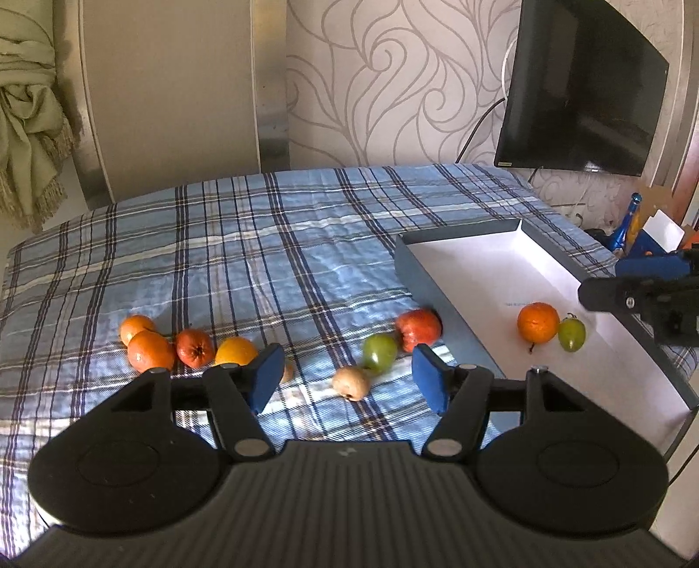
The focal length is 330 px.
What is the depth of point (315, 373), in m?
0.236
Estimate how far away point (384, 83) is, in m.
0.552
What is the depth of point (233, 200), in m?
0.408
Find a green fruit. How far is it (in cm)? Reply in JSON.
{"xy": [571, 330], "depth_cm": 23.1}
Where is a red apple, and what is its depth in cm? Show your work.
Position in the image: (418, 326)
Edge pixels: (401, 335), (440, 321)
Size in the image = √((440 − 401)² + (335 − 321)²) = 41 px
Actual size ≈ 3.3 cm
Distance = focal length × actual size ÷ size in the image = 330 × 3.3 ÷ 41 = 26.6 cm
